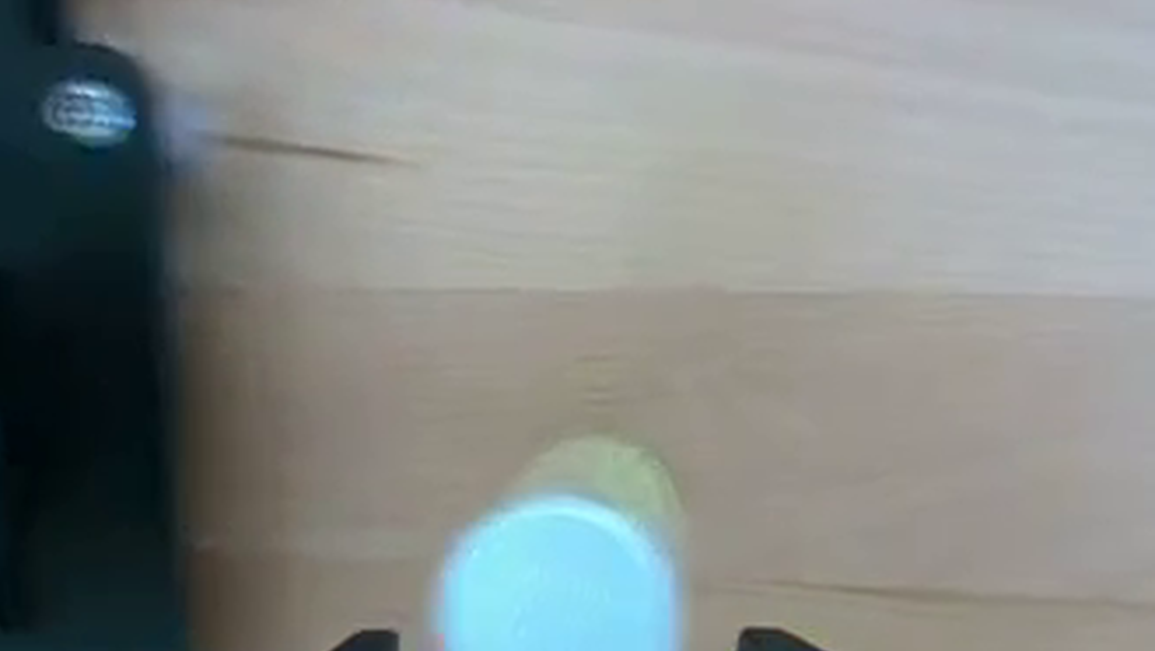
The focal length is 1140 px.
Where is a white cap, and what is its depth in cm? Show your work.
Location: (558, 582)
Opposite edges: (435, 610), (677, 610)
Size in the image = 677 - 435 = 242 px
True size ≈ 2.8 cm
Distance = focal length · true size / size in the image = 1140 · 2.8 / 242 = 13.2 cm
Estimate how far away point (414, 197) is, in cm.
18.9
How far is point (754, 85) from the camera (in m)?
0.174
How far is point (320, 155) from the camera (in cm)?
19.1
